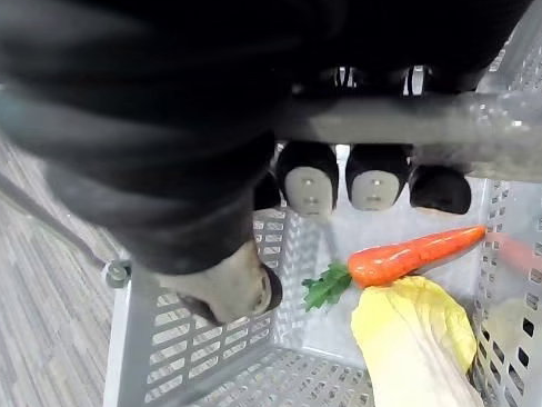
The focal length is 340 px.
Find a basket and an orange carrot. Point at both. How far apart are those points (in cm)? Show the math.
Basket: at (262, 398), depth: about 30.0 cm
Orange carrot: at (380, 265), depth: about 31.8 cm
Gap across the image: about 16.0 cm
Depth gap = 31.8 - 30.0 = 1.8 cm
Straight-line distance = sqrt(gap across the image^2 + depth gap^2) = sqrt(16.0^2 + 1.8^2) = 16.1 cm
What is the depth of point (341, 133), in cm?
9.0
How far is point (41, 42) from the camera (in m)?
0.043
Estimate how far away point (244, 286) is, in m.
0.091
